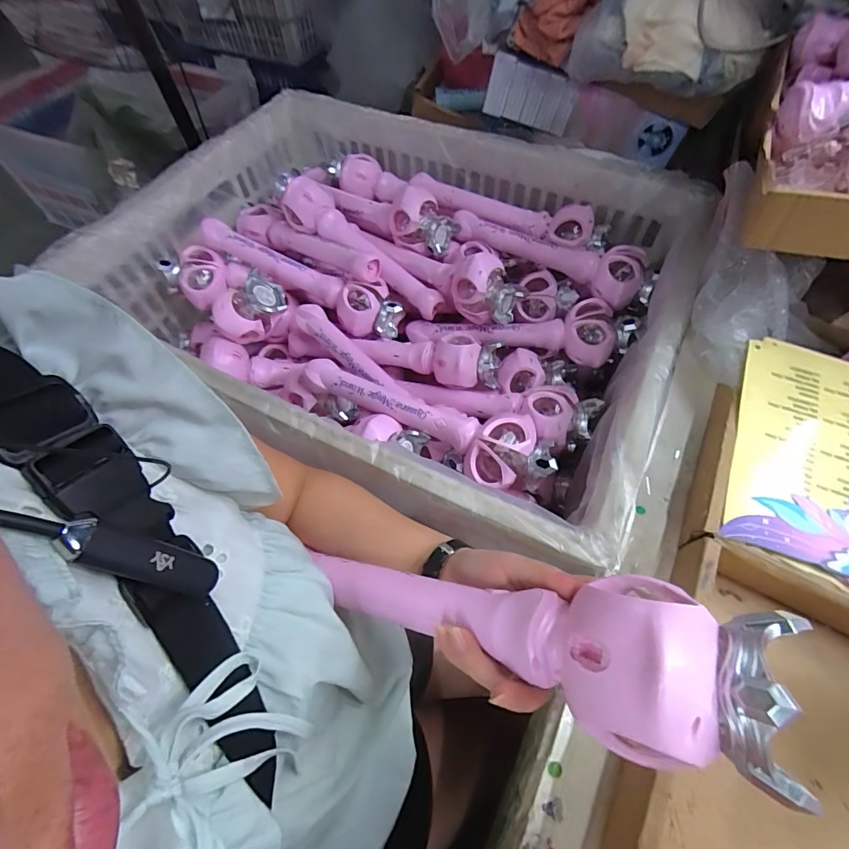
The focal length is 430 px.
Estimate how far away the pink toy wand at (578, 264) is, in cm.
71.2
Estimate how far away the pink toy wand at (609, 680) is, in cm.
26.8
